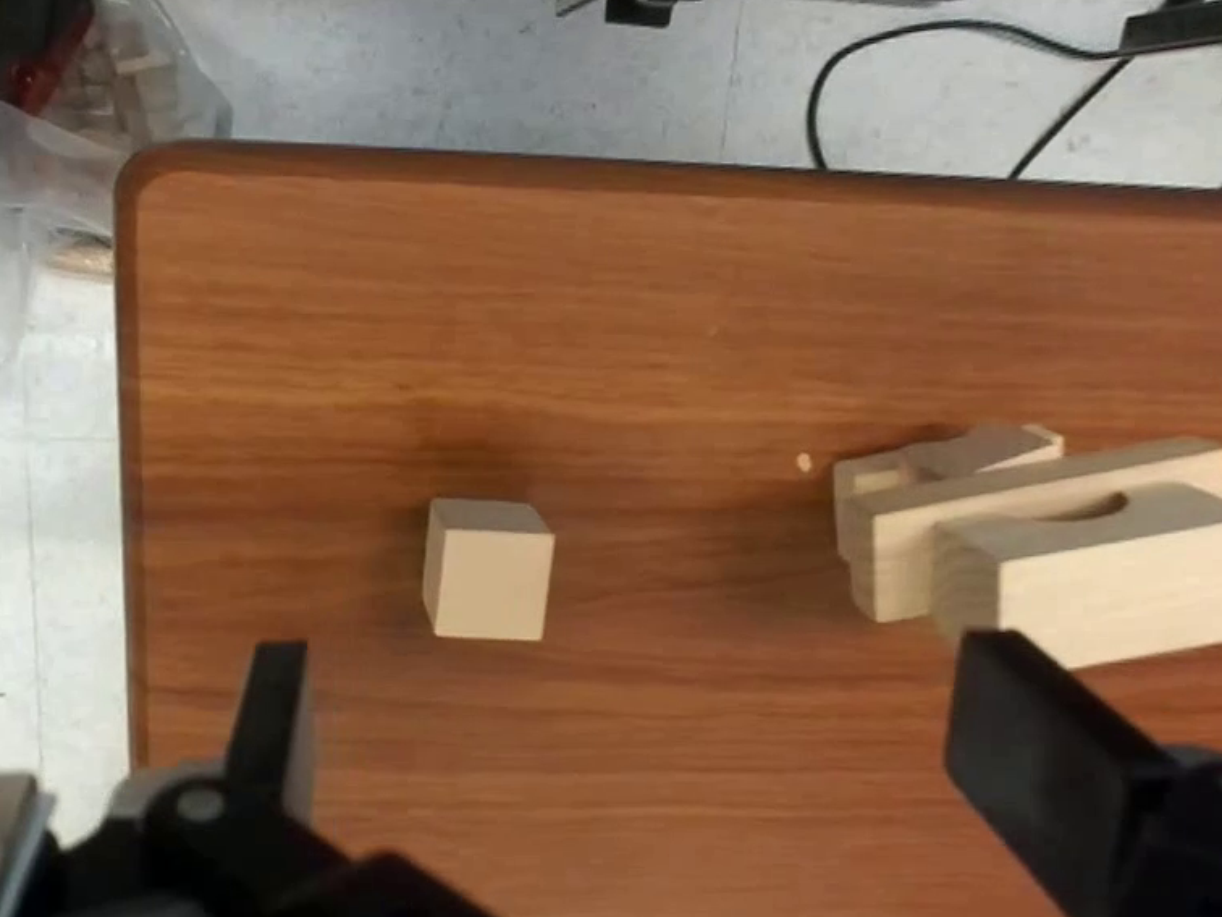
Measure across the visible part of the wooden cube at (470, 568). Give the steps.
Real span ~ 3.3 cm
Edges: (426, 566), (548, 573)
Apparent span = sqrt((548 - 426)**2 + (573 - 566)**2) = 122 px
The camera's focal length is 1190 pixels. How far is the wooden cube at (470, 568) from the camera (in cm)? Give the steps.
Distance from the camera = focal length * real span / apparent span = 1190 * 3.3 / 122 = 32.2 cm
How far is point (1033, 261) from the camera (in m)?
0.33
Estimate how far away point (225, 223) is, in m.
0.31
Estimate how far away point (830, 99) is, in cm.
108.1
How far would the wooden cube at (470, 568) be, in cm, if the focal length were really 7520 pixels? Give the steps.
Distance from the camera = focal length * real span / apparent span = 7520 * 3.3 / 122 = 203.4 cm
